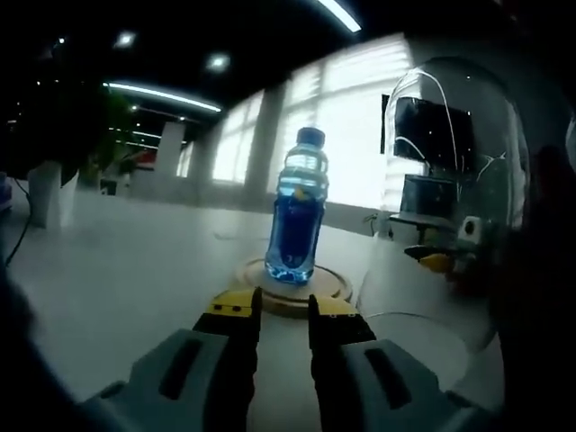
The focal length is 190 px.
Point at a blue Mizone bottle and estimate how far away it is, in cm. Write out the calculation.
Position in the image: (302, 179)
Edges: (275, 201), (323, 209)
Size in the image = √((323 − 275)² + (209 − 201)²) = 49 px
Actual size ≈ 6.2 cm
Depth = focal length × actual size / size in the image = 190 × 6.2 / 49 = 24.0 cm
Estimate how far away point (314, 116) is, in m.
1.99
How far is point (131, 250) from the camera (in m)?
0.24
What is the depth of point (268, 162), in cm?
249.4
